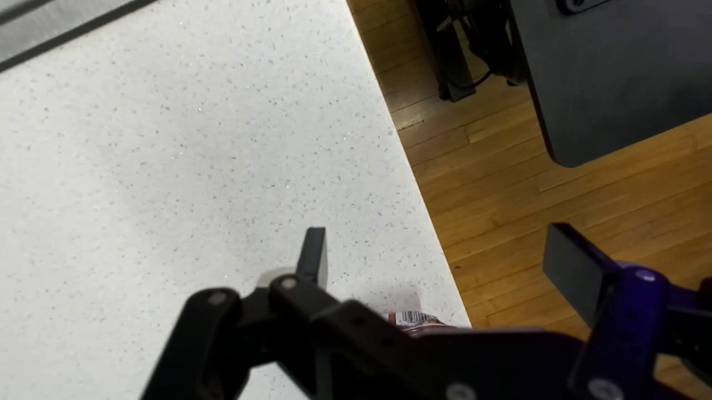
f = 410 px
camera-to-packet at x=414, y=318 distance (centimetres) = 34.2
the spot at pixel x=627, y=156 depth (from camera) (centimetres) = 124.8
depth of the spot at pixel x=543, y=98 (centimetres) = 41.2
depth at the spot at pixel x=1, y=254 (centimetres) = 35.8
